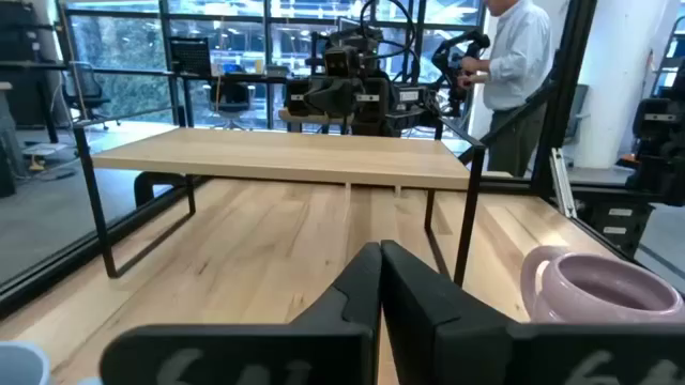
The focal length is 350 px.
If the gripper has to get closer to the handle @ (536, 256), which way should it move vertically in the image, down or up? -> Down
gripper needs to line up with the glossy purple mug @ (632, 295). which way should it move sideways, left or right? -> Right
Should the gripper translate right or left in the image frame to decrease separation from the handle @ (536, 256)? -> Right
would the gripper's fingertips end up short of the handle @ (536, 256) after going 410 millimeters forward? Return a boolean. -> False
